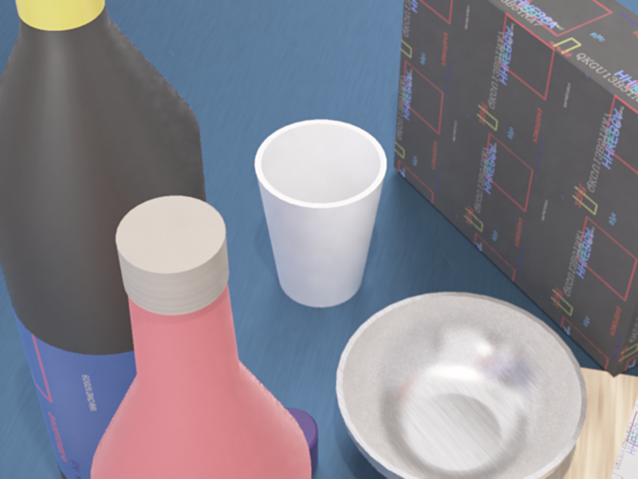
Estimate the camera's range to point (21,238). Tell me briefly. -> Looking through the camera, point (21,238) is about 17.0 in away.
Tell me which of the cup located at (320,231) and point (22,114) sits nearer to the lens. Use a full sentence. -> Measured from the camera, the closer of the cup located at (320,231) and point (22,114) is point (22,114).
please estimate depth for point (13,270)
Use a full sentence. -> From where the picture was taken, point (13,270) is about 17.9 in away.
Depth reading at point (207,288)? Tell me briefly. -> Point (207,288) lies at roughly 12.5 in from the camera.
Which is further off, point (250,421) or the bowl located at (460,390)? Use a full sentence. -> Checking point (250,421) against the bowl located at (460,390), the farther from the camera turns out to be the bowl located at (460,390).
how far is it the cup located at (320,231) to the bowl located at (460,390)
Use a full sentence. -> The straight-line distance between the cup located at (320,231) and the bowl located at (460,390) is 4.7 in.
